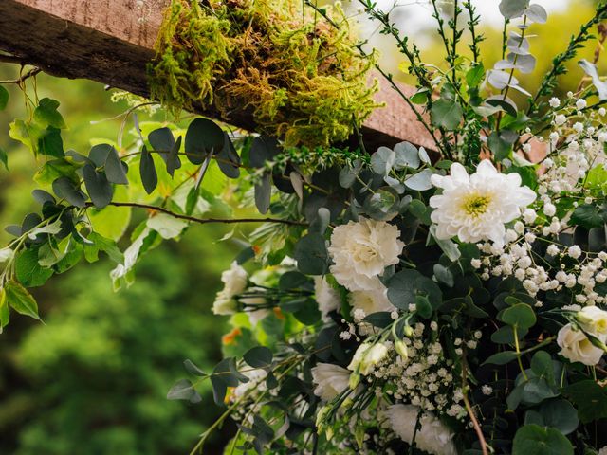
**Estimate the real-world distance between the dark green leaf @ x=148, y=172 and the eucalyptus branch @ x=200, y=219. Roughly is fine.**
Close to 0.08 metres.

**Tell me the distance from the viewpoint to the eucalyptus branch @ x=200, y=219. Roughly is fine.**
I'd estimate 0.75 metres.

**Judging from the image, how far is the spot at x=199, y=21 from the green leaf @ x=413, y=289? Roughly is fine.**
The distance is about 0.23 metres.

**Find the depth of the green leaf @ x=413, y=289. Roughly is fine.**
Depth: 0.66 metres.

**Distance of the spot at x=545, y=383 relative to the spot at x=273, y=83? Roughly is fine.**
Estimated: 0.28 metres.

